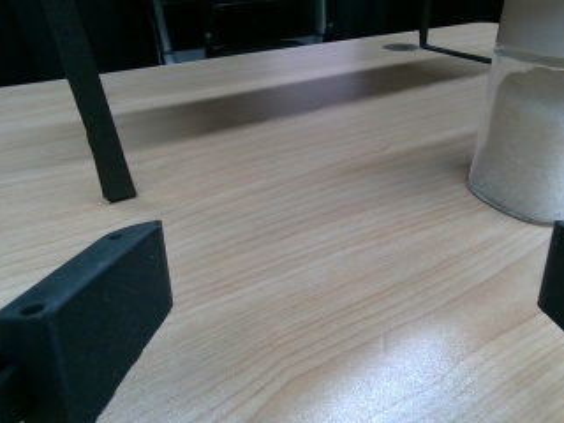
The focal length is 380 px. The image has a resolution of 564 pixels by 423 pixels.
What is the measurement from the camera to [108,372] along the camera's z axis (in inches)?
2.82

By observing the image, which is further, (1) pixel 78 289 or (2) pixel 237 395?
(2) pixel 237 395

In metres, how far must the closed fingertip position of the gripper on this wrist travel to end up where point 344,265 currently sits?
0.104

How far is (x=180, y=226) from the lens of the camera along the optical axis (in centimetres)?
25.4

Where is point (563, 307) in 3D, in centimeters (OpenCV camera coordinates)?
(6.5, 2.2, 8.2)

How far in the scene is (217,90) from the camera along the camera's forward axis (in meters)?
0.494

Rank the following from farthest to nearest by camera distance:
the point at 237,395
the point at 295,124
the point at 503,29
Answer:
1. the point at 295,124
2. the point at 503,29
3. the point at 237,395

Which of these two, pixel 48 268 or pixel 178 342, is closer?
pixel 178 342

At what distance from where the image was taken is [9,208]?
0.935 feet

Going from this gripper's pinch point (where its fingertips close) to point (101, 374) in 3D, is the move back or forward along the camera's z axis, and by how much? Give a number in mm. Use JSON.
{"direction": "back", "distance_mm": 43}

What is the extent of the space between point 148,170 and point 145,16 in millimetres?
1705

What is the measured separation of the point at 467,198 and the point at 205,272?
0.183 meters

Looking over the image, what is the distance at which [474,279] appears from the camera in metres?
0.195

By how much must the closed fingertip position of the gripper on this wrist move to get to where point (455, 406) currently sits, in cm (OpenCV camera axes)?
(4.8, 6.8, 3.0)

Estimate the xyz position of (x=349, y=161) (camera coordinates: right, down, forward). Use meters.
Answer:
(0.057, -0.042, 0.314)

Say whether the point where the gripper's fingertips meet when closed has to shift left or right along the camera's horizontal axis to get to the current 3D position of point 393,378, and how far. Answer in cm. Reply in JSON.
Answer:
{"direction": "right", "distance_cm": 2.7}

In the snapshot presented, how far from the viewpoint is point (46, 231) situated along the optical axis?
259 millimetres

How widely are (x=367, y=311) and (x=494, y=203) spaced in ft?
0.422

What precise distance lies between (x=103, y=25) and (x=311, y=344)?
6.370 ft

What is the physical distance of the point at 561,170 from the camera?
0.689 ft

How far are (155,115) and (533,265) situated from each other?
1.261 feet

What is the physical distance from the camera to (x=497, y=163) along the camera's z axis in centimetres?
23.3

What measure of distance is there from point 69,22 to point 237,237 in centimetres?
15.0

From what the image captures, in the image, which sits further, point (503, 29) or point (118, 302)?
point (503, 29)

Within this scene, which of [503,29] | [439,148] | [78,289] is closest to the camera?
[78,289]

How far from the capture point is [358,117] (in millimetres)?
393

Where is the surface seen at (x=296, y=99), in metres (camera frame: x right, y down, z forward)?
(0.019, -0.131, 0.448)
